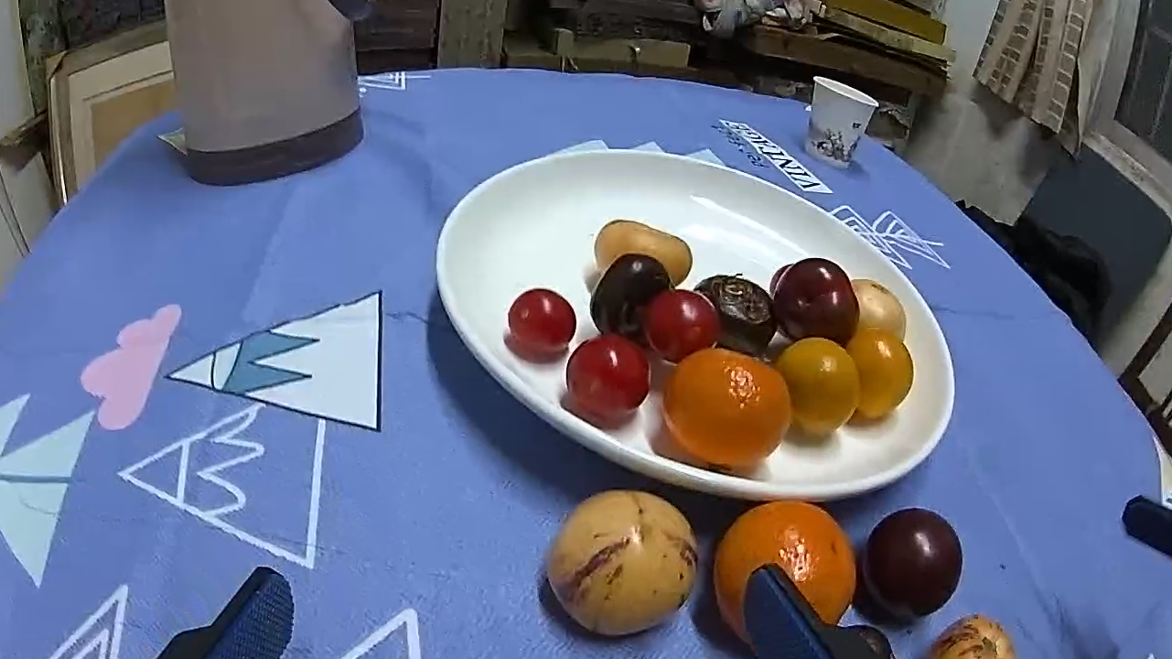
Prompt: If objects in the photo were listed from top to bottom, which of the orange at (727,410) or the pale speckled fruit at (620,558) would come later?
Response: the pale speckled fruit

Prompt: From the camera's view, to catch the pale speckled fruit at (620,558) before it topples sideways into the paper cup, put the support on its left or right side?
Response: right

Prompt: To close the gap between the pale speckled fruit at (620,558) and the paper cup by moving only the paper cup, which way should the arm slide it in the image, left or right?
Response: left

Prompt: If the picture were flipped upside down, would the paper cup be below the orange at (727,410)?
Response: yes

